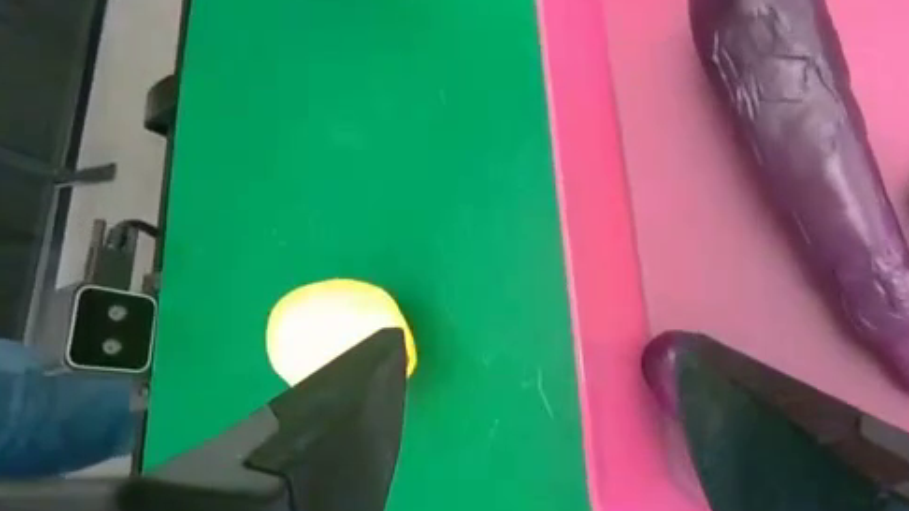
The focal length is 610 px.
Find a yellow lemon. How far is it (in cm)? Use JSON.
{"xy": [331, 311], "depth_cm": 23.2}
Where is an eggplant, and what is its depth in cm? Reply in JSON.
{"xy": [764, 34], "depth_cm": 19.3}
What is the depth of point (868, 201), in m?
0.178
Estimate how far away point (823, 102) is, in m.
0.185
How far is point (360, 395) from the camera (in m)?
0.077
